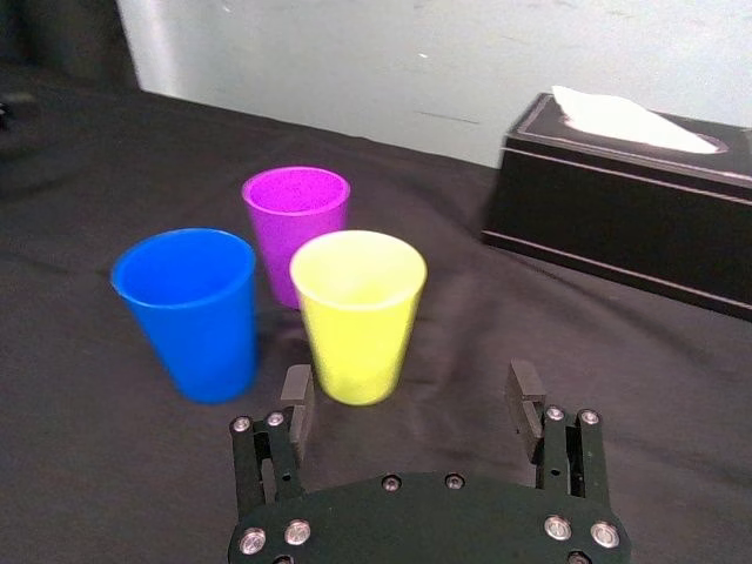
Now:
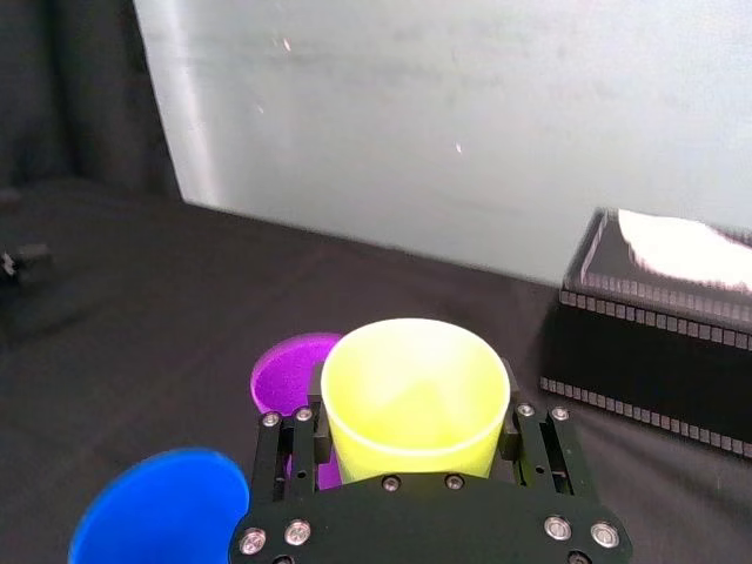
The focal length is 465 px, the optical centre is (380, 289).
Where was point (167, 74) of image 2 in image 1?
out of view
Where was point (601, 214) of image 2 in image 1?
[544, 94]
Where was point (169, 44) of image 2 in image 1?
out of view
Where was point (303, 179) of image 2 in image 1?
[269, 84]
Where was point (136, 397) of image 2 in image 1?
[128, 239]
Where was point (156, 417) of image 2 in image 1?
hidden
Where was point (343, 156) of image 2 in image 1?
[310, 61]
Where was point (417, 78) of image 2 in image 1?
out of view
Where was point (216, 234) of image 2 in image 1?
[188, 120]
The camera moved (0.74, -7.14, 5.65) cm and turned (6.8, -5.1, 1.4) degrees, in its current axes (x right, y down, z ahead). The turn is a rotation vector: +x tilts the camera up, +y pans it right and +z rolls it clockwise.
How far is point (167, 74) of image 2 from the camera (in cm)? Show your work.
In image 1: out of view, so can't triangulate
Depth by eye ≈ 87.7 cm
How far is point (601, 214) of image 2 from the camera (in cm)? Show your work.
In image 1: (544, 94)
Lens distortion: small
With the camera's turn undone = (544, 94) rotated by (-6.8, 5.1, -1.4) degrees = (580, 146)
Parallax in y = 146 − 214 = -68 px
Pixels from centre = 146 − 289 = -143 px
Depth = (focal length × move down − pixels from centre × move ahead) / parallax = (465 × (-7.14) − (-143) × 5.65) / (-68) = (-3320.1 − (-807.95)) / (-68) = -2512.15 / (-68) = 36.9 cm
